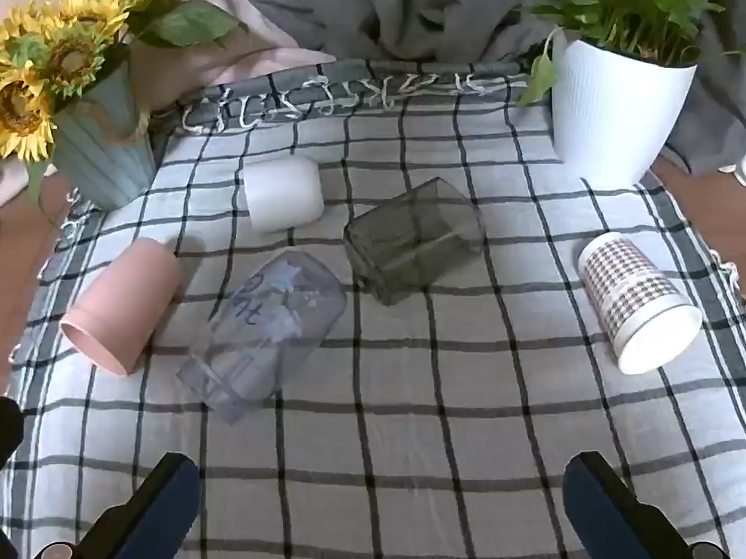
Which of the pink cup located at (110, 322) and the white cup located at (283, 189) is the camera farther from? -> the white cup
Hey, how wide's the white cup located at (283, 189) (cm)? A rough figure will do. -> roughly 7 centimetres
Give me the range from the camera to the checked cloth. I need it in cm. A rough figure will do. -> roughly 27 centimetres
